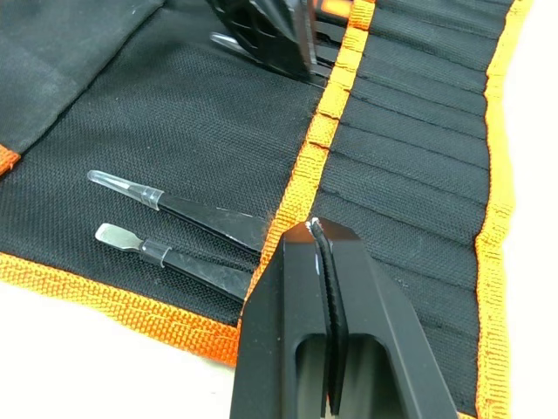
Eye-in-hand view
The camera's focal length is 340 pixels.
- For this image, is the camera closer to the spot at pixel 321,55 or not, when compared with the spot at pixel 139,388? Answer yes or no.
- No.
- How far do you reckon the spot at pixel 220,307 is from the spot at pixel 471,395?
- 7.1 cm.
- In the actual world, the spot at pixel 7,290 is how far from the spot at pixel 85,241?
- 2.3 cm.
